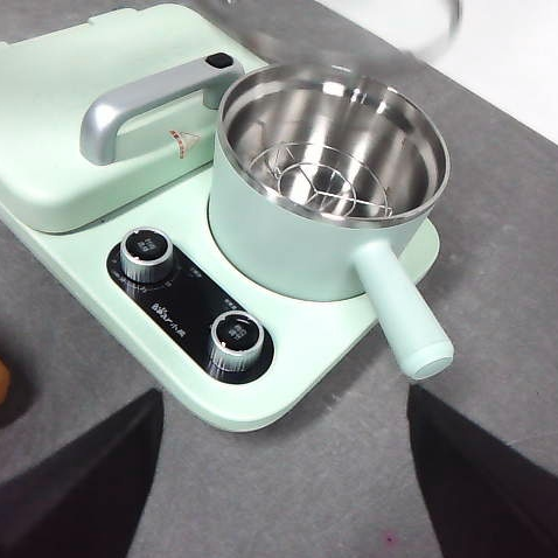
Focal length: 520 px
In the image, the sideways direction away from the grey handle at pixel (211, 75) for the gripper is right.
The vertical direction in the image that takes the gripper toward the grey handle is up.
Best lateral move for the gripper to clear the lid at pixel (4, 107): right.
